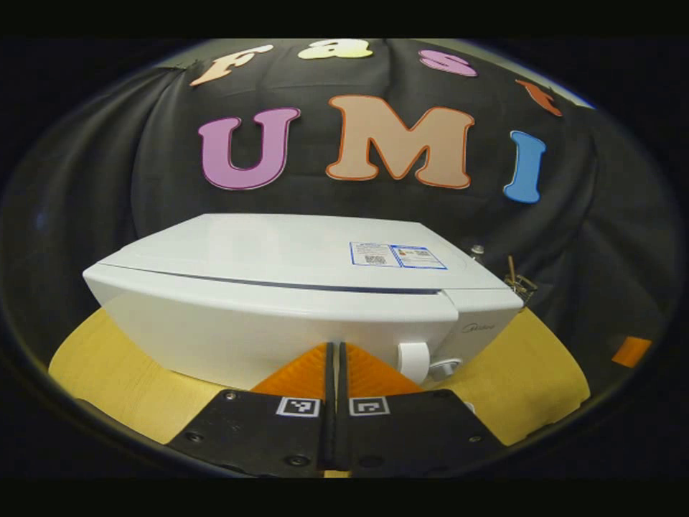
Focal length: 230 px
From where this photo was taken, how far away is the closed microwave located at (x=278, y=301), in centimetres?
about 13.2 cm

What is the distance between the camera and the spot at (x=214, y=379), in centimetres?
about 20.8 cm

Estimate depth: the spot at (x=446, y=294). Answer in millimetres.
about 153 mm

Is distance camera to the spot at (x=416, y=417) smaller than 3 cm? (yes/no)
no

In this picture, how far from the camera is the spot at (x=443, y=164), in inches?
about 19.0 in

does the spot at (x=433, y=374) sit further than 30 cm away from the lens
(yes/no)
no

